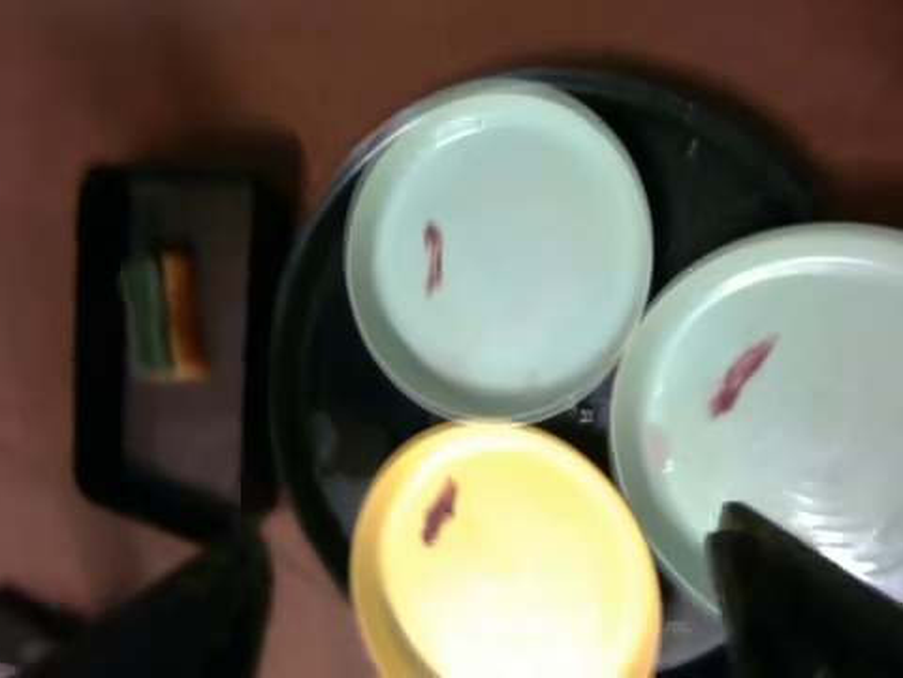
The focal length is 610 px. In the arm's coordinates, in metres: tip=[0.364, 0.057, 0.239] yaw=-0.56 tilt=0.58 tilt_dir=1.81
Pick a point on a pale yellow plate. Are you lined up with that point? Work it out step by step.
Pale yellow plate: at (505, 575)
Going straight down, the gripper lands at: (675, 394)
Gap right in the picture ≈ -0.094 m
Gap up in the picture ≈ -0.112 m
Picture right, in the arm's axes = (cos(yaw), sin(yaw)) = (cos(-0.56), sin(-0.56)) = (0.847, -0.531)
Picture up, in the arm's axes = (-sin(yaw), cos(yaw)) = (0.531, 0.847)
Move = gap right × picture right + gap up × picture up = -0.094 × (0.847, -0.531) + (-0.112) × (0.531, 0.847) = (-0.139, -0.045) m
New position = tip + move = (0.364, 0.057) + (-0.139, -0.045) = (0.225, 0.012) m
Length of the move = √((-0.139)² + (-0.045)²) = 0.146 m
Lined up (within 0.02 m)? 0.146 ≥ 0.02, so no
